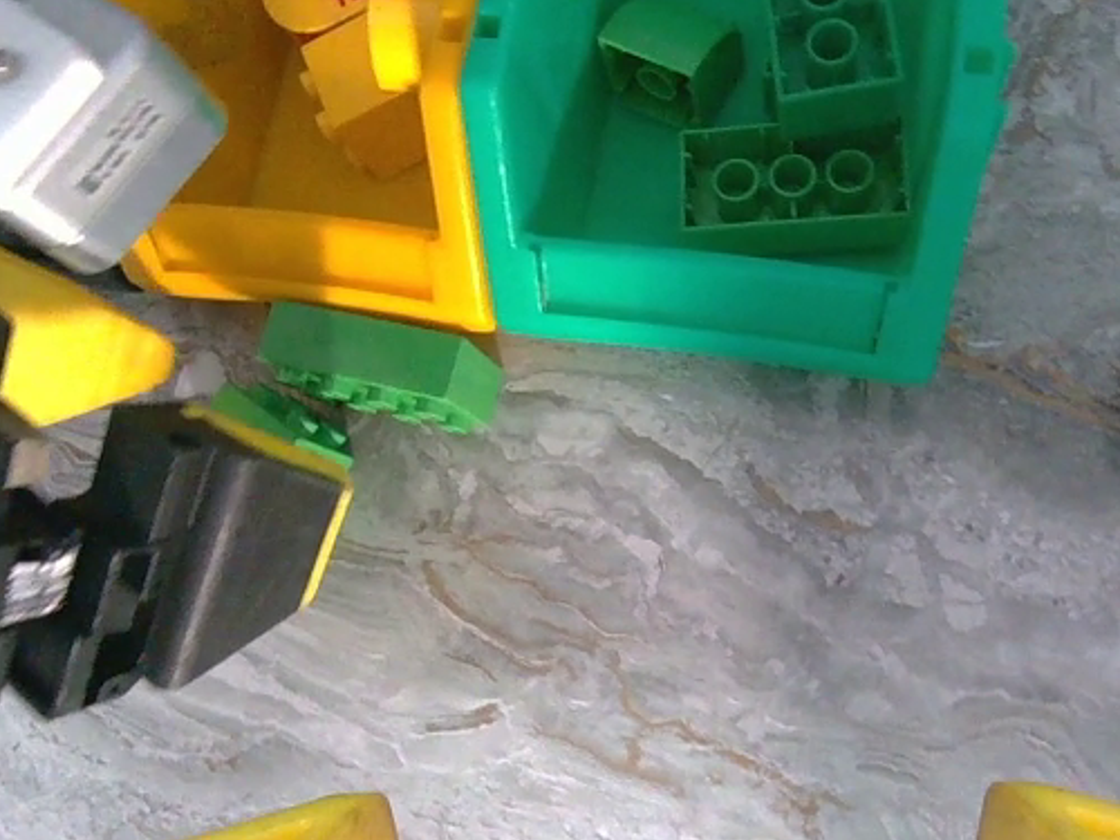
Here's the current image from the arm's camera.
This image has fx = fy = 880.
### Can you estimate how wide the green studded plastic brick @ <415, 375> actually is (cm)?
2.8 cm

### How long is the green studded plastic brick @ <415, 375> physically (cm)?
7.1 cm

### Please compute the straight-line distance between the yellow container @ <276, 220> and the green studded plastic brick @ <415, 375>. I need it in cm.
5.8 cm

